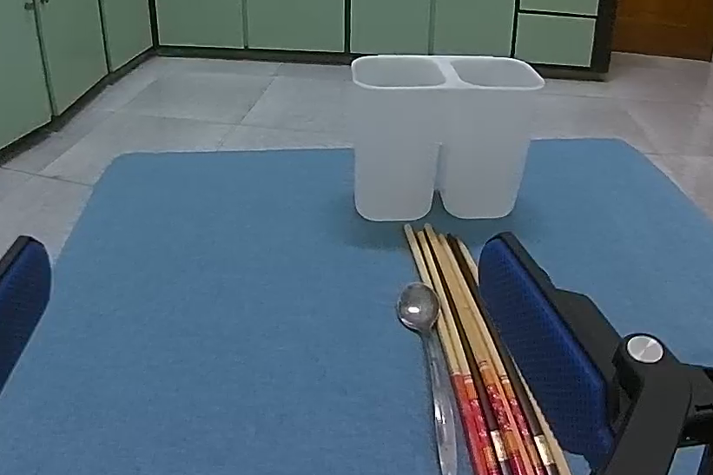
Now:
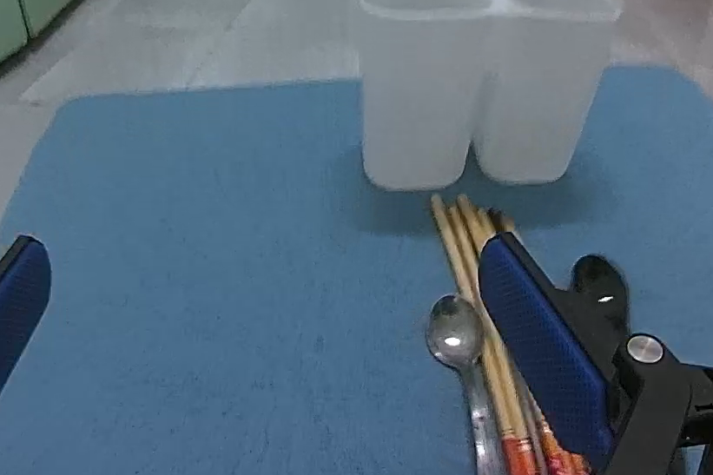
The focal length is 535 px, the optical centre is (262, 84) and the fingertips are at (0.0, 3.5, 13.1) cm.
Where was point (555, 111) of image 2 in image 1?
[497, 163]
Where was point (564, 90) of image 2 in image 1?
[504, 147]
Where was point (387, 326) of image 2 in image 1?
[365, 304]
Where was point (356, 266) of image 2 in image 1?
[341, 267]
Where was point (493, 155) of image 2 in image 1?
[451, 196]
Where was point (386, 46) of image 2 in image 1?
[369, 114]
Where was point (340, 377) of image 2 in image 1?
[331, 333]
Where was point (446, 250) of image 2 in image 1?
[414, 258]
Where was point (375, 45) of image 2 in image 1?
[361, 115]
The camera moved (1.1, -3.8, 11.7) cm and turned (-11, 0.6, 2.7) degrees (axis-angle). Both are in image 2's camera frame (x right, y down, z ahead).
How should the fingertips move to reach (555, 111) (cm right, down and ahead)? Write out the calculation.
Match in image 1: (497, 163)
Lens distortion: too large to triangulate
Estimated depth ≈ 28.0 cm
Right of the camera ≈ 17.2 cm
Down from the camera ≈ 1.6 cm
Offset = (right, down, depth) - fingertips = (17.2, 1.6, 28.0) - (0.0, 3.5, 13.1) = (17.2, -1.9, 14.9) cm
If I closed now, would that point be between the fingertips? no
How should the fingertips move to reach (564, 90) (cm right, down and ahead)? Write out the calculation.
Match in image 1: (504, 147)
Lens distortion: too large to triangulate
Estimated depth ≈ 27.2 cm
Right of the camera ≈ 17.4 cm
Down from the camera ≈ 0.3 cm
Offset = (right, down, depth) - fingertips = (17.4, 0.3, 27.2) - (0.0, 3.5, 13.1) = (17.4, -3.2, 14.1) cm
If I closed now, would that point be between the fingertips? no
